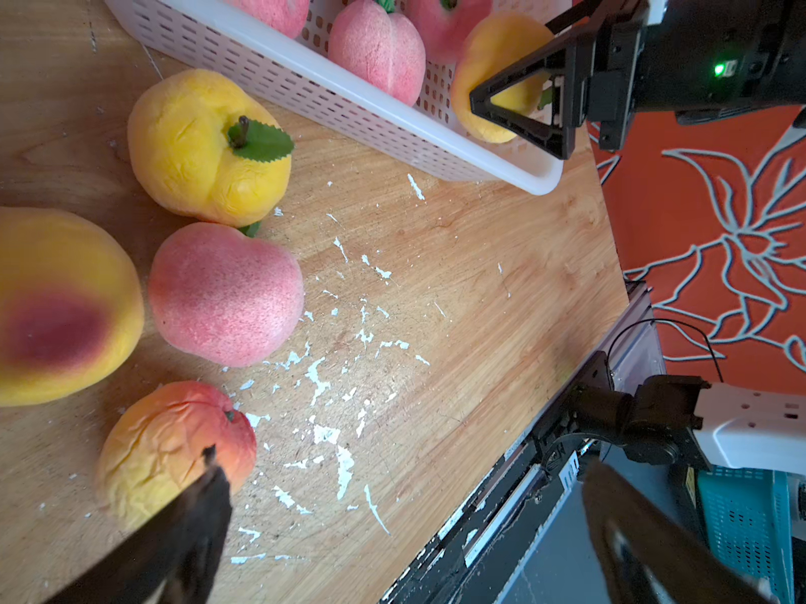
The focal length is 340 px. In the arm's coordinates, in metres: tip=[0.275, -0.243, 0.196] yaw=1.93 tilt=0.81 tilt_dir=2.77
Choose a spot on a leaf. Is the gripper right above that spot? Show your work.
Leaf: pixel (257, 141)
Spot straight below the gripper: (252, 390)
Error right in the image ≈ -0.020 m
Error up in the image ≈ 0.131 m
Image right, in the arm's axes = (cos(yaw), sin(yaw)) = (cos(1.93), sin(1.93)) = (-0.352, 0.936)
Image up, in the arm's axes = (-sin(yaw), cos(yaw)) = (-0.936, -0.352)
Move = error right · image right + error up · image up = -0.020 · (-0.352, 0.936) + 0.131 · (-0.936, -0.352) = (-0.116, -0.065) m
New position = tip + move = (0.275, -0.243) + (-0.116, -0.065) = (0.159, -0.308) m
Length of the move = √((-0.116)² + (-0.065)²) = 0.133 m
Lined up (within 0.02 m)? 0.133 ≥ 0.02, so no
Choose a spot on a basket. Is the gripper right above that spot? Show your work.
Basket: pixel (207, 45)
Spot straight below the gripper: (252, 390)
Error right in the image ≈ -0.044 m
Error up in the image ≈ 0.187 m
Image right, in the arm's axes = (cos(yaw), sin(yaw)) = (cos(1.93), sin(1.93)) = (-0.352, 0.936)
Image up, in the arm's axes = (-sin(yaw), cos(yaw)) = (-0.936, -0.352)
Move = error right · image right + error up · image up = -0.044 · (-0.352, 0.936) + 0.187 · (-0.936, -0.352) = (-0.160, -0.107) m
New position = tip + move = (0.275, -0.243) + (-0.160, -0.107) = (0.115, -0.350) m
Length of the move = √((-0.160)² + (-0.107)²) = 0.192 m
Lined up (within 0.02 m)? 0.192 ≥ 0.02, so no
